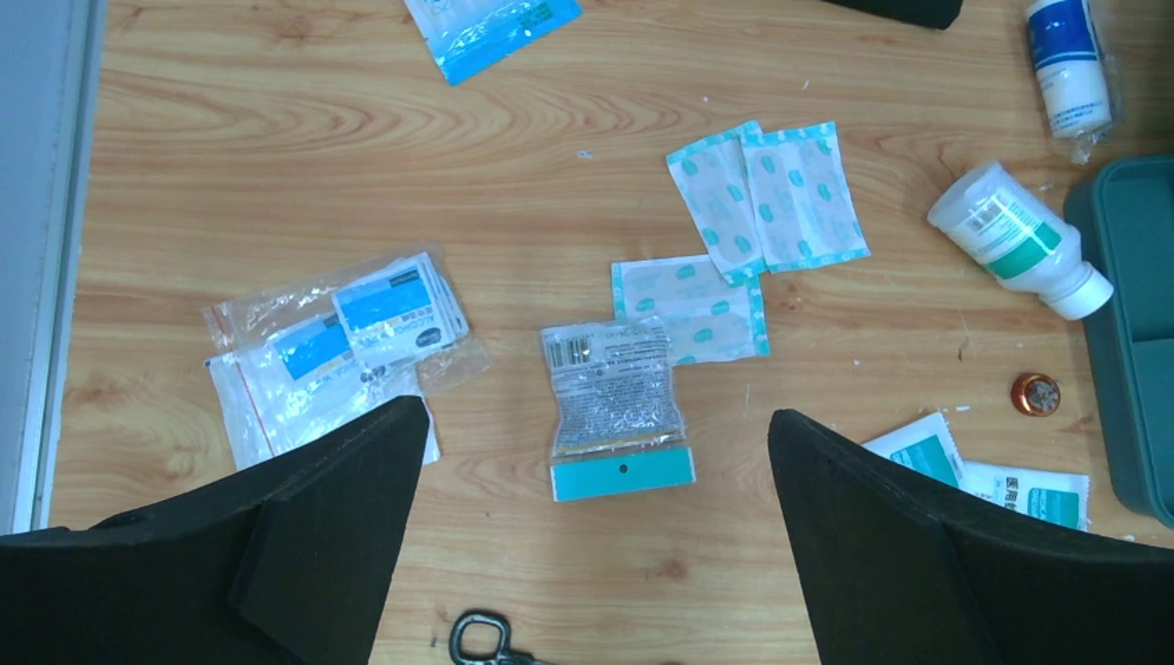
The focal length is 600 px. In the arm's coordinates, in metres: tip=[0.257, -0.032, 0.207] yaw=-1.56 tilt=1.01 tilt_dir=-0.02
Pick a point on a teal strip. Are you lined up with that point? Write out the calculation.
Teal strip: pixel (654, 470)
Where the gripper would land if lowered vertically: (582, 418)
Gap right in the picture ≈ 0.041 m
Gap up in the picture ≈ -0.028 m
Picture right, in the arm's axes = (cos(yaw), sin(yaw)) = (cos(-1.56), sin(-1.56)) = (0.011, -1.000)
Picture up, in the arm's axes = (-sin(yaw), cos(yaw)) = (1.000, 0.011)
Move = gap right × picture right + gap up × picture up = 0.041 × (0.011, -1.000) + (-0.028) × (1.000, 0.011) = (-0.028, -0.041) m
Goal = tip + move = (0.257, -0.032) + (-0.028, -0.041) = (0.229, -0.073) m
Distance to move = √((-0.028)² + (-0.041)²) = 0.050 m
Lined up (within 0.02 m)? 0.050 ≥ 0.02, so no
